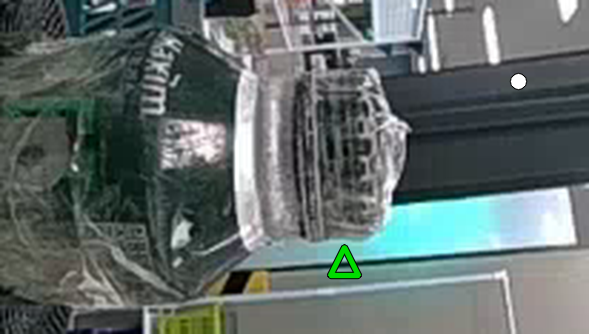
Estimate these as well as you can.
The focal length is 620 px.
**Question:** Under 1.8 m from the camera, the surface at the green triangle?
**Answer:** nope

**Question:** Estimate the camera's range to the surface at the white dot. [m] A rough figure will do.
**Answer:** 1.5 m

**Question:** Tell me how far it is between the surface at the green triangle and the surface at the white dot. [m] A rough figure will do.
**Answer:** 1.0 m

